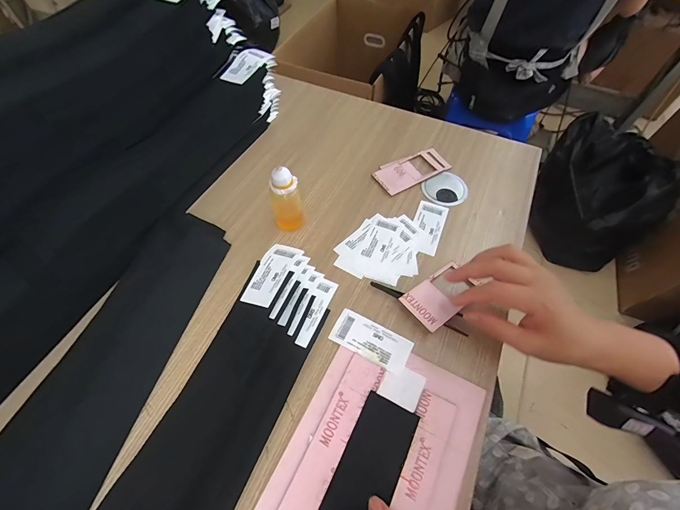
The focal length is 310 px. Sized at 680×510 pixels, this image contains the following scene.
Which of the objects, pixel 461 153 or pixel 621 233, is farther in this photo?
pixel 621 233

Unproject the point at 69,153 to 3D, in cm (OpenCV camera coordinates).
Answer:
(-32.0, -12.1, 37.3)

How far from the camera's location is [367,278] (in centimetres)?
37.7

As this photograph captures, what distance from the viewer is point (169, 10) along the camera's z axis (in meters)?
0.379

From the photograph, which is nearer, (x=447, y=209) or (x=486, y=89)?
(x=447, y=209)

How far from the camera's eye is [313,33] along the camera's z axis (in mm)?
1467

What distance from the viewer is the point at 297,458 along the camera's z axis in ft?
0.923

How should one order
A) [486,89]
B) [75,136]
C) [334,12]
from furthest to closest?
1. [334,12]
2. [486,89]
3. [75,136]

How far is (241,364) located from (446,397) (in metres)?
0.202

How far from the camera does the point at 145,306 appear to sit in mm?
388

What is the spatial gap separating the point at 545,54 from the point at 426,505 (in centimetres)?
104.2

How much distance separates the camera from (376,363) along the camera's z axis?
0.324 meters

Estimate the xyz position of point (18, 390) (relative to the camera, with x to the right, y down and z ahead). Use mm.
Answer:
(-321, 136, 314)

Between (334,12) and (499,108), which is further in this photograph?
(334,12)

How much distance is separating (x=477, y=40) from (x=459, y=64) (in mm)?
92

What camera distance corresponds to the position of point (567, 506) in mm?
334

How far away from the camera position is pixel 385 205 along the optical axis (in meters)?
0.435

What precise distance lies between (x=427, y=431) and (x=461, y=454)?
34 mm

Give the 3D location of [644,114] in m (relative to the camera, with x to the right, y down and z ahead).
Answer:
(1.732, -0.797, 1.787)

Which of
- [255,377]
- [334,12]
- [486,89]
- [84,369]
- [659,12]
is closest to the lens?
[255,377]

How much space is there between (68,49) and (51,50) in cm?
1.5

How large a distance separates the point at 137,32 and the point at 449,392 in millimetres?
536

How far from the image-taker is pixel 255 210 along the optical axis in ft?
1.437
